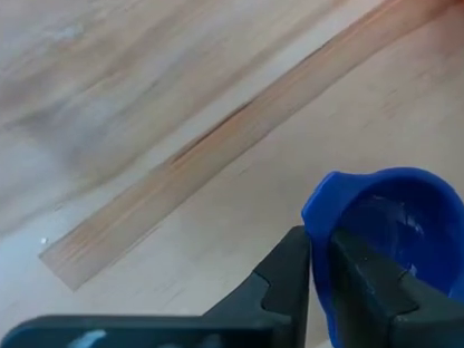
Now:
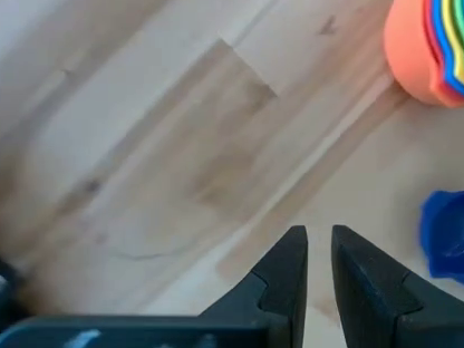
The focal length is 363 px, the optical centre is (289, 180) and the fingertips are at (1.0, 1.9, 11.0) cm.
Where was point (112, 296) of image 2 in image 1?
out of view
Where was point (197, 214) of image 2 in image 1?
[12, 154]
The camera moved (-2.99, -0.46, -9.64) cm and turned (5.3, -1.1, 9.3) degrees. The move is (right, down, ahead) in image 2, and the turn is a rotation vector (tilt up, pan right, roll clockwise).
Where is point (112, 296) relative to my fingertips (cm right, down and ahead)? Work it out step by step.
Match in image 1: out of view, so can't triangulate
Estimated depth ≈ 20.3 cm
Right of the camera = (x - centre x) · depth / focal length = (112 - 289) · 20.3 / 363 = -9.9 cm
Down from the camera = (y - centre y) · depth / focal length = (296 - 180) · 20.3 / 363 = 6.5 cm
Offset = (right, down, depth) - fingertips = (-9.9, 6.5, 20.3) - (1.0, 1.9, 11.0) = (-10.9, 4.6, 9.3) cm
Would the fingertips close on that exact spot? no
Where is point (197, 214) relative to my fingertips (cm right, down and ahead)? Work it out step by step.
Match in image 1: (12, 154)
Lens distortion: small
Without the rotation = (12, 154) rotated by (-5.3, 1.1, -9.3) degrees = (24, 232)
Disparity in x = 24 - 197 = -173 px
Pixels from centre = 24 - 289 = -265 px
Depth = (focal length · move right - pixels from centre · move ahead) / disparity = (363 · (-2.99) - (-265) · (-9.64)) / (-173) = (-1085.37 - 2554.6) / (-173) = -3639.97 / (-173) = 21.0 cm
Right of the camera = (x - centre x) · depth / focal length = (197 - 289) · 21.0 / 363 = -5.3 cm
Down from the camera = (y - centre y) · depth / focal length = (214 - 180) · 21.0 / 363 = 2.0 cm
Offset = (right, down, depth) - fingertips = (-5.3, 2.0, 21.0) - (1.0, 1.9, 11.0) = (-6.3, 0.1, 10.0) cm
Would the fingertips close on that exact spot? no
